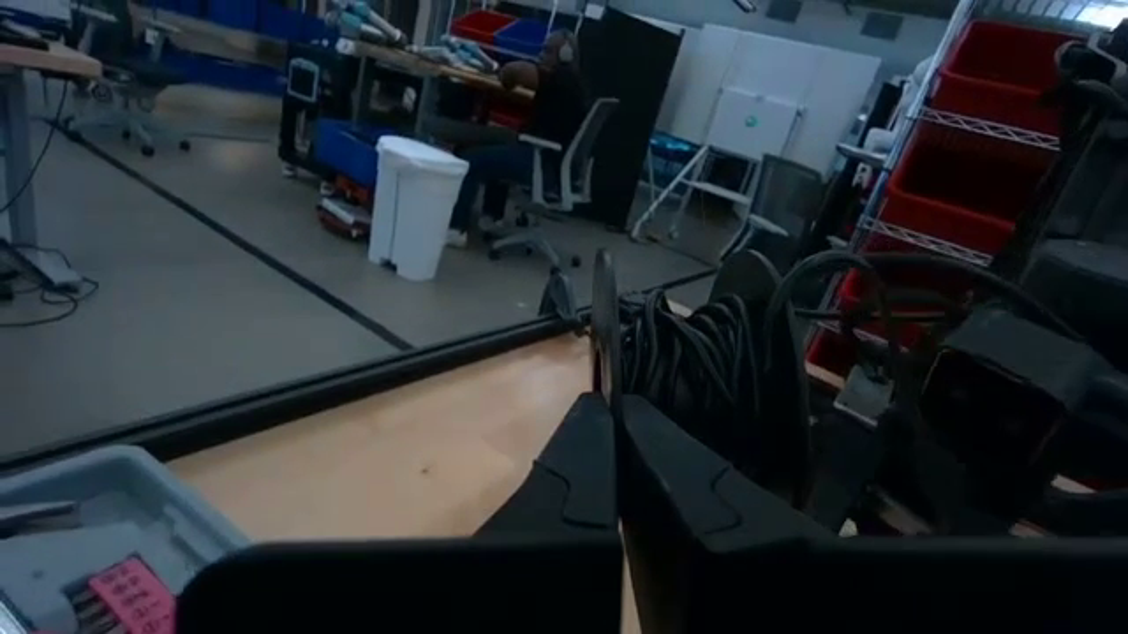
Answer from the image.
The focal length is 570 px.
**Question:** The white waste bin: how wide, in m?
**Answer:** 0.39 meters

